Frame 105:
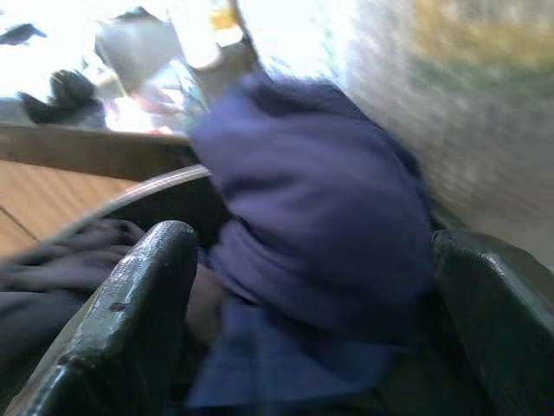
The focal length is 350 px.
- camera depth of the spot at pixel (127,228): 26.8 cm.
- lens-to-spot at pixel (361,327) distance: 16.0 cm.
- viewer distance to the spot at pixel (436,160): 15.7 cm.
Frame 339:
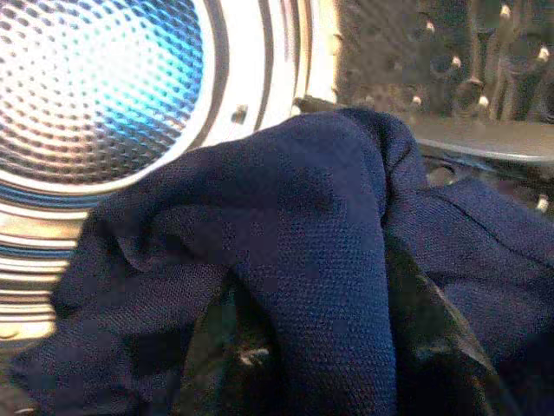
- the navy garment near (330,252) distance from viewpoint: 6.0 cm.
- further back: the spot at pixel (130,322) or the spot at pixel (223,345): The spot at pixel (130,322).
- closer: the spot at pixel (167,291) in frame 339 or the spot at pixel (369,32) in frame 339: The spot at pixel (167,291) in frame 339.
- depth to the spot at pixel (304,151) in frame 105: 15.5 cm.
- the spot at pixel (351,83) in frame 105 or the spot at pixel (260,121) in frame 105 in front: The spot at pixel (351,83) in frame 105.
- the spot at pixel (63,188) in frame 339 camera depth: 42.0 cm.
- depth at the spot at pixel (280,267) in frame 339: 6.2 cm.
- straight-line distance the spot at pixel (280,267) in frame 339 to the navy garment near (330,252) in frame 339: 0.9 cm.
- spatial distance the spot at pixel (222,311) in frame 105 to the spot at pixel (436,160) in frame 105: 13.7 cm.
